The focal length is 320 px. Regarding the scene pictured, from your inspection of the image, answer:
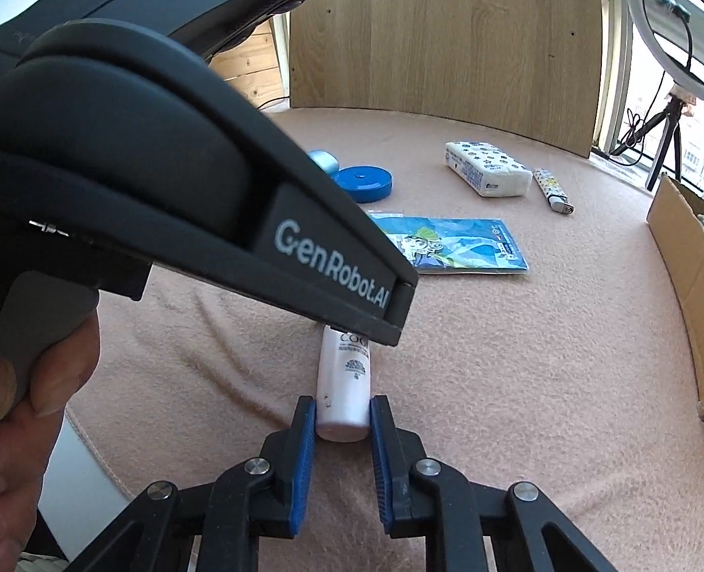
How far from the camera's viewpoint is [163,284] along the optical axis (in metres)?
0.192

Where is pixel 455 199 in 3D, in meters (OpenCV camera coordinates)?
(0.084, -0.072, 0.248)

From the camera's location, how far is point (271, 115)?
21.13 inches

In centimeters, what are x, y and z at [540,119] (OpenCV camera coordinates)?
(29.0, -26.7, 38.9)

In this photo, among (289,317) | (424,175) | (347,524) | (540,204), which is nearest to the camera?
(347,524)

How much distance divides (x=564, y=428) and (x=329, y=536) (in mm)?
108

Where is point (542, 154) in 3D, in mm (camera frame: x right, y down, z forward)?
(256, -184, 353)

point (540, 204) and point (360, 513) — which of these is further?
point (540, 204)

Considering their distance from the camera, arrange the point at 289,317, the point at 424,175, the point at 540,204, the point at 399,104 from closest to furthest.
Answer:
the point at 289,317, the point at 540,204, the point at 424,175, the point at 399,104

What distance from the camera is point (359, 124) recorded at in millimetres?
434

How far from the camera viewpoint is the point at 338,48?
18.59 inches

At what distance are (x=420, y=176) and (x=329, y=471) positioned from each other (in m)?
0.255

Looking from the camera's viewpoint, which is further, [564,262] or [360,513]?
[564,262]

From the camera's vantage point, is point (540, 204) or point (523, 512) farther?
point (540, 204)

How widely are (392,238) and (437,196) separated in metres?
0.082

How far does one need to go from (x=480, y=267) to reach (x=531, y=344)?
56 mm

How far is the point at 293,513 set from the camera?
6.0cm

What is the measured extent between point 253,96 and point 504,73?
0.485 meters

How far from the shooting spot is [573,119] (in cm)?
35.9

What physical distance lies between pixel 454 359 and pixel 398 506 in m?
0.088

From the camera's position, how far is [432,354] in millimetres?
143

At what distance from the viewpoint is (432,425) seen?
0.118 metres

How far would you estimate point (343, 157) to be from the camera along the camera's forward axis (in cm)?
32.8
